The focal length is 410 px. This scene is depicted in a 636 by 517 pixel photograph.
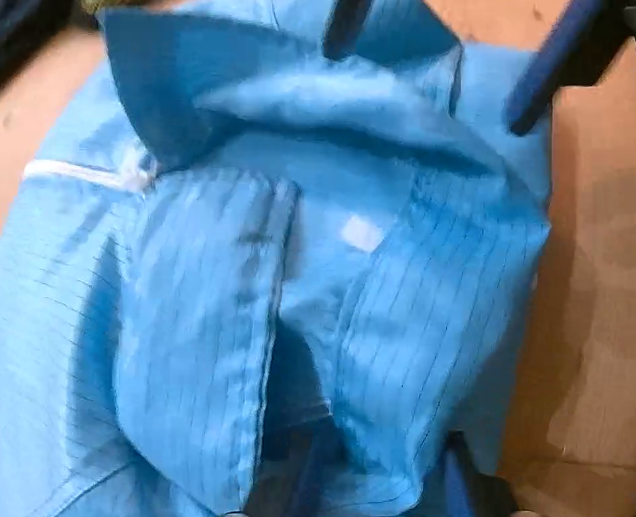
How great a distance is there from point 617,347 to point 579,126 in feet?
0.398

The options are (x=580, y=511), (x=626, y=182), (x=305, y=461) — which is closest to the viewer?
(x=305, y=461)

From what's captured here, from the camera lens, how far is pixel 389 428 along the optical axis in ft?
0.343

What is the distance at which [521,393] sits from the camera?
0.151 m

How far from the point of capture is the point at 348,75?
135mm

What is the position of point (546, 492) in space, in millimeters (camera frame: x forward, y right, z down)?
(135, 96, 98)

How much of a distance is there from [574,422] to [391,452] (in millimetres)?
101

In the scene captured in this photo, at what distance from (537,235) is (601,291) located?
0.076m

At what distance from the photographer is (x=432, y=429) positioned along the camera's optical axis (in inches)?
3.91

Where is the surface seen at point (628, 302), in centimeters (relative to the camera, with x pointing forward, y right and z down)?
(15.4, 14.5, 1.5)

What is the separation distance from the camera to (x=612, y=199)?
17.1 centimetres

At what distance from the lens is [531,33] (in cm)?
21.4

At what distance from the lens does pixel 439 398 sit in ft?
0.331

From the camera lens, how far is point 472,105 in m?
0.146

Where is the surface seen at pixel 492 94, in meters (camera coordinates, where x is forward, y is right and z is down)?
(0.144, 0.065, -0.068)

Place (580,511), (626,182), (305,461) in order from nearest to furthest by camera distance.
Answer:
(305,461) < (580,511) < (626,182)

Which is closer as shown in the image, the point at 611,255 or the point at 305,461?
the point at 305,461

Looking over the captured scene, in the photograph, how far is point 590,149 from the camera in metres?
0.181

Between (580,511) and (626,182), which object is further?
(626,182)

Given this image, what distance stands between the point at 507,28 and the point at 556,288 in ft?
0.577

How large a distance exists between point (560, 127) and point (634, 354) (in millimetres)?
124

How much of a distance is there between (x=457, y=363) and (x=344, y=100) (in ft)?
0.295
